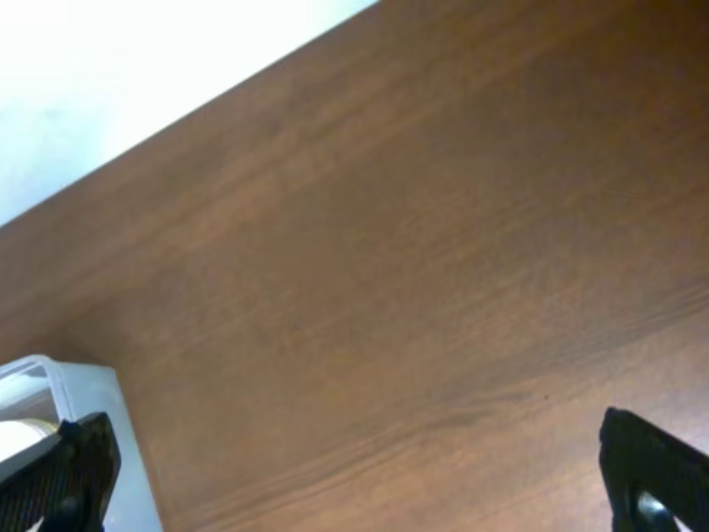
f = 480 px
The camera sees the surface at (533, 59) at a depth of 467 millimeters.
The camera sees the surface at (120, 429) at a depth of 456 millimeters.
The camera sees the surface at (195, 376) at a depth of 474 millimeters.
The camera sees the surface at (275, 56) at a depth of 521 millimeters.
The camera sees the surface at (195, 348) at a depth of 480 millimeters.
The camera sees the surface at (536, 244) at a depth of 434 millimeters.
